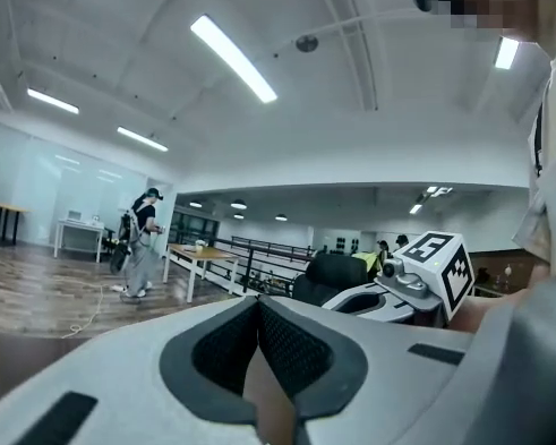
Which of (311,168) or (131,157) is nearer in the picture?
(311,168)

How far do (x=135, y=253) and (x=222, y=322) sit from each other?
8.908 feet

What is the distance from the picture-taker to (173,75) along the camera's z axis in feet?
6.60

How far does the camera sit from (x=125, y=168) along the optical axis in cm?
322.4

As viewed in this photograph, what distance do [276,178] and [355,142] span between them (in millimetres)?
1393

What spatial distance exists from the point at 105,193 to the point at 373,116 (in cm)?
577.2

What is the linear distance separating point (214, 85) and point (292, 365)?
3.48 metres

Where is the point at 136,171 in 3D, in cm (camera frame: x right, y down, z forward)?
(-368.5, -132.3, 346.0)

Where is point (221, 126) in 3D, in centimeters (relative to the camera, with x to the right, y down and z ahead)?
(-124.0, -219.9, 339.9)

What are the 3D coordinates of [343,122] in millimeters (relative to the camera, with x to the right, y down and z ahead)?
(1107, -1588, 2490)

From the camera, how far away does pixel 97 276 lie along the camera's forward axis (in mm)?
1858

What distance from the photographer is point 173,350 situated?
0.05m

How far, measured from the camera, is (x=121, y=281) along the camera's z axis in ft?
6.87

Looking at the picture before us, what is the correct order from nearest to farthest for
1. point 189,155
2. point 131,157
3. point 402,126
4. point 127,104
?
point 402,126 → point 127,104 → point 131,157 → point 189,155

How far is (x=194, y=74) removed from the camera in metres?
2.05

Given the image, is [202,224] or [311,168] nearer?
[311,168]

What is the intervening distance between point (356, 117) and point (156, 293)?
4.23m

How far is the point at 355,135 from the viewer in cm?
238.5

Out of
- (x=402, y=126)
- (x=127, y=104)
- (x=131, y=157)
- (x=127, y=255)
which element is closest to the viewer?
(x=127, y=255)

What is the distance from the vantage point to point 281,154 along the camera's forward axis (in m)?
2.95

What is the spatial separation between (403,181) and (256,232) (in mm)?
3631

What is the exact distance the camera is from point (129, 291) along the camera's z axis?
1813 millimetres
